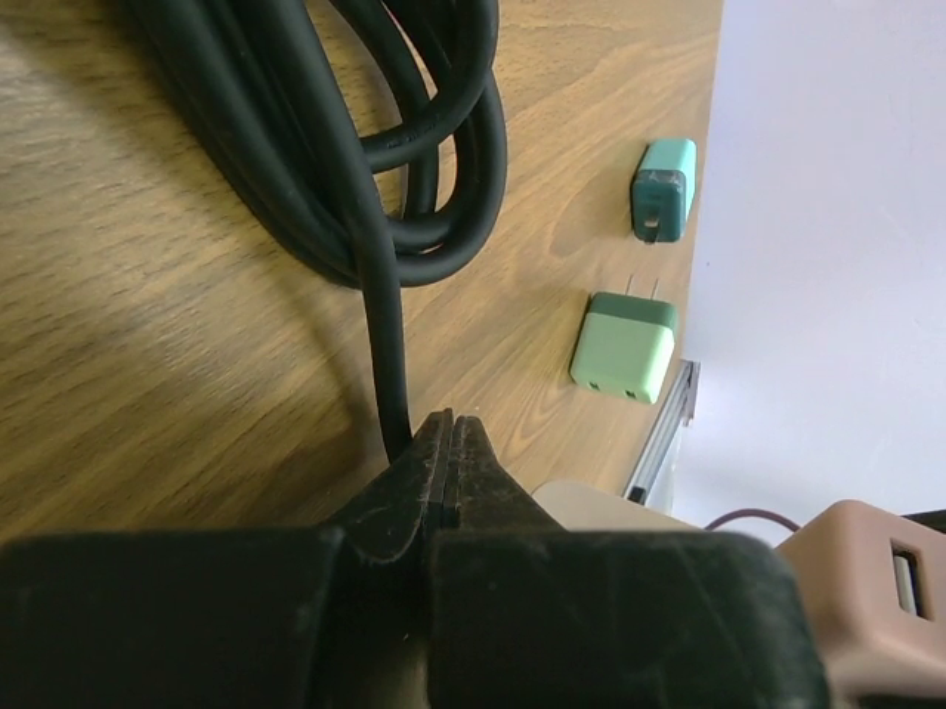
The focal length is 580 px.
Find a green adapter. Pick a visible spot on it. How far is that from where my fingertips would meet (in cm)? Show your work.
Where the fingertips would meet: at (454, 425), depth ≈ 14.9 cm
Green adapter: at (628, 333), depth ≈ 26.8 cm
Forward = object depth − fingertip depth = 26.8 − 14.9 = 11.9 cm
Right of the fingertips ≈ 7.6 cm
Down from the fingertips ≈ -3.0 cm
Total distance = √(forward² + right² + down²) = √(11.9² + 7.6² + (-3.0)²) = 14.4 cm
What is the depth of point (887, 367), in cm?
57.4
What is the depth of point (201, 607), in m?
0.03
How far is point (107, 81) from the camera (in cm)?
7.5
